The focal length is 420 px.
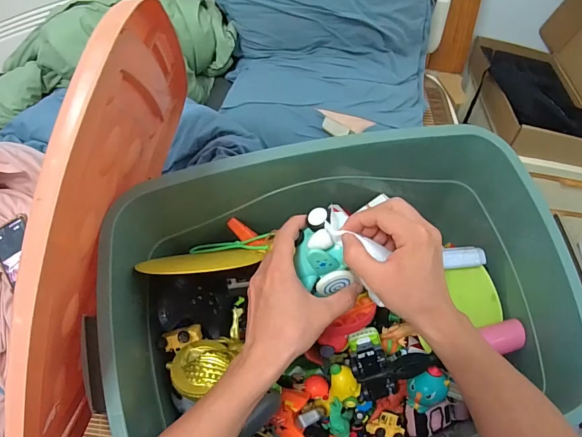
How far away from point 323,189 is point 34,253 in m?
0.39

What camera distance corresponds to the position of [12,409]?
23.4 cm

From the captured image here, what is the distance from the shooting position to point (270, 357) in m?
0.32

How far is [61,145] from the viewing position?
9.27 inches

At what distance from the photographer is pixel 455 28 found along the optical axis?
0.81m

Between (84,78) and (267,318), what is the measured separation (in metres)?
0.24

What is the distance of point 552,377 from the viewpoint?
397mm

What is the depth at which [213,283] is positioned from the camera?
19.33 inches

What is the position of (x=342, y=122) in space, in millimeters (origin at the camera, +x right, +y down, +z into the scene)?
(88, -168, 704)

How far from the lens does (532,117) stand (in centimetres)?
72.5

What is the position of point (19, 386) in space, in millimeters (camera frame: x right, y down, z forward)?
(-197, 110, 233)

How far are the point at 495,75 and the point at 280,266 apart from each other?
72.4 cm

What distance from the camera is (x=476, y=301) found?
0.51 metres

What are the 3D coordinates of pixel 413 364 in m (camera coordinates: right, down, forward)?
(0.147, 0.169, 0.455)

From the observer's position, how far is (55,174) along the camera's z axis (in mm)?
234
